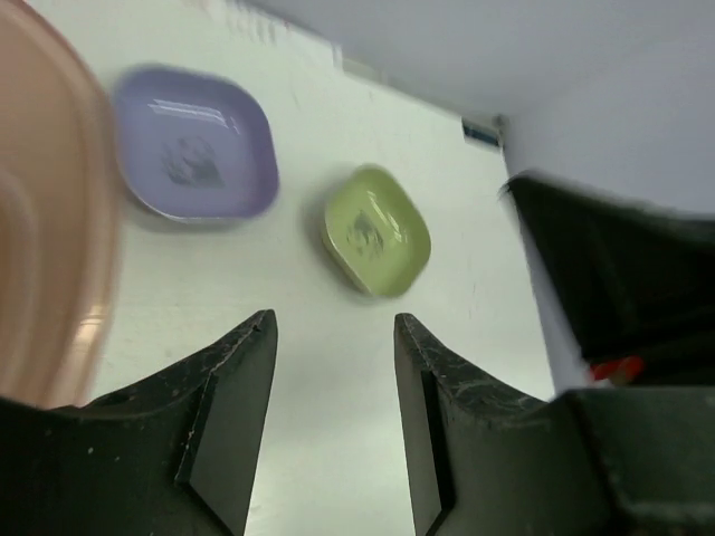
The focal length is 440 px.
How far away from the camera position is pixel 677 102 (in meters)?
0.644

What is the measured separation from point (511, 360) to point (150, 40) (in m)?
0.615

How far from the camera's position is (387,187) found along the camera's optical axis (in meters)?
0.541

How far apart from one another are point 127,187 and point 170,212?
4.1 cm

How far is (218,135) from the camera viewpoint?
43.4cm

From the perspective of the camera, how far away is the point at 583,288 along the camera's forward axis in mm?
201

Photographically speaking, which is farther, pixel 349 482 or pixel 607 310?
pixel 349 482

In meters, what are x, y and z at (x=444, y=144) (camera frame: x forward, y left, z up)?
(0.685, -0.149, 0.200)

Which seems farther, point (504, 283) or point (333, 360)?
point (504, 283)

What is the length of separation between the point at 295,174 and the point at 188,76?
14.5 centimetres

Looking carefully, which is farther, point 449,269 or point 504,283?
point 504,283

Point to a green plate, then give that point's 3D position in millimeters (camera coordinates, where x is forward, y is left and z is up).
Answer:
(377, 229), at (546, -35, 53)

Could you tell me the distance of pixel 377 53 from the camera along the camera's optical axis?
627 millimetres

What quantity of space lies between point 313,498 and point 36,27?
16.04 inches

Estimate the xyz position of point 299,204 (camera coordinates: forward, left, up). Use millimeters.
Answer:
(483, 54, 74)

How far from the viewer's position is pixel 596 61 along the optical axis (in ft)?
2.289

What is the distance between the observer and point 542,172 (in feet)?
2.642

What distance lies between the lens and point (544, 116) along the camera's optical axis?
80.3 centimetres
